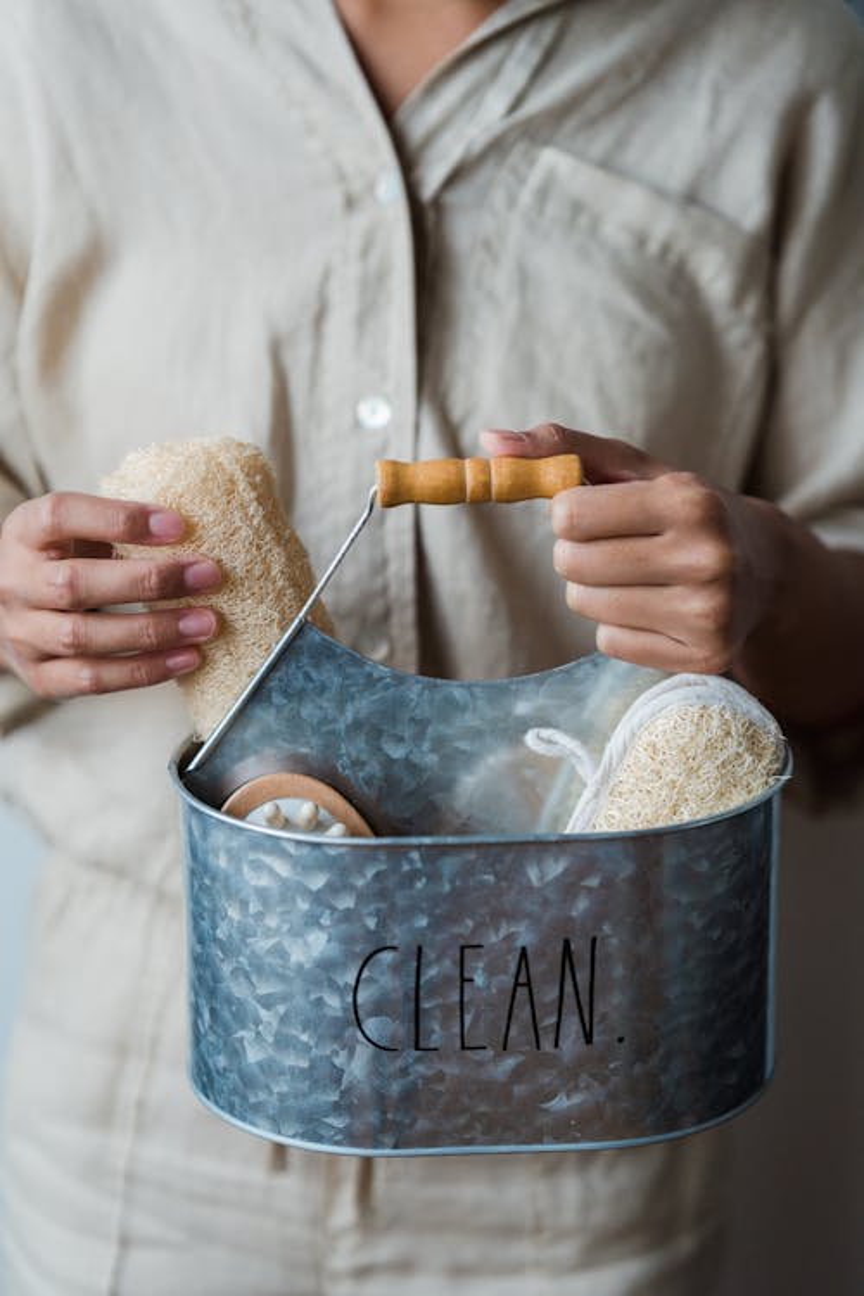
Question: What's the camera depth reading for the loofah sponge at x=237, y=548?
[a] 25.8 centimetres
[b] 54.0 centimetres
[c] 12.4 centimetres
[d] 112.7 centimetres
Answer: [d]

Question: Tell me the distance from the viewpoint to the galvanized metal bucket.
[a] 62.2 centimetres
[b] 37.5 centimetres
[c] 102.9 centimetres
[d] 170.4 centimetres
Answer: [c]

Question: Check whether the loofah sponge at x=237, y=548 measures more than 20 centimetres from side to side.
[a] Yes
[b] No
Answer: [b]

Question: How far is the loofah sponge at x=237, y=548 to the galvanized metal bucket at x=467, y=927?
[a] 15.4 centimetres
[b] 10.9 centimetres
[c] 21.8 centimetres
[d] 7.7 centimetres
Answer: [c]

